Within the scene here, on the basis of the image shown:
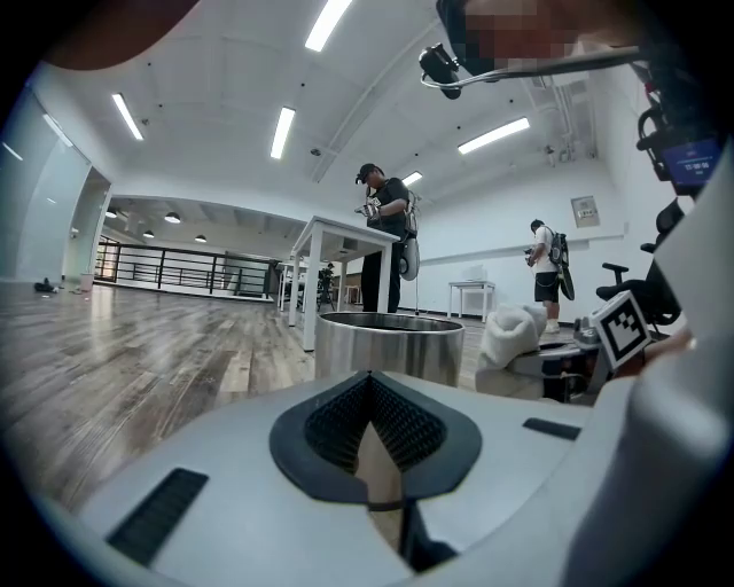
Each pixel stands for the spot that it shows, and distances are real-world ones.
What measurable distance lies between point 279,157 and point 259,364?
3637 mm

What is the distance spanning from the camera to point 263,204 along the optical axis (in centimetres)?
355.5

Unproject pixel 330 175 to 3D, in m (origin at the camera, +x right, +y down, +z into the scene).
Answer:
(-0.961, -3.034, 4.039)

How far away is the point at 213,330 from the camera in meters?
0.978

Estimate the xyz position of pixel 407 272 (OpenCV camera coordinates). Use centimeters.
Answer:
(37.6, -17.2, 158.5)

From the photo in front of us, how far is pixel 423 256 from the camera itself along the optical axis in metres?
4.697

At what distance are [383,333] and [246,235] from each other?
665.5cm

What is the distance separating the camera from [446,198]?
4.050m

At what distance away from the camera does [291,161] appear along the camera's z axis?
3.478 meters

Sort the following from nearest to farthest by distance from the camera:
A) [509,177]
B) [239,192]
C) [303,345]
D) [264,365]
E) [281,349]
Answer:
[264,365] < [281,349] < [303,345] < [509,177] < [239,192]

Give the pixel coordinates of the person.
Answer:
(385,217)

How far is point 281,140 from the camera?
84.65 inches

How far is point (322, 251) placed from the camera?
4.612 feet

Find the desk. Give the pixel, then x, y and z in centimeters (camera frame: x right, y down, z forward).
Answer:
(334,236), at (-20.6, -33.9, 104.8)

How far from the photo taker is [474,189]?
11.147 feet

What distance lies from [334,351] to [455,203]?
15.941 feet

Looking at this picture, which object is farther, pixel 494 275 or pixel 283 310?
pixel 494 275

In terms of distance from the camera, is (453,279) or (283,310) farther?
(453,279)

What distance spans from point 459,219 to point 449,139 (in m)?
1.857
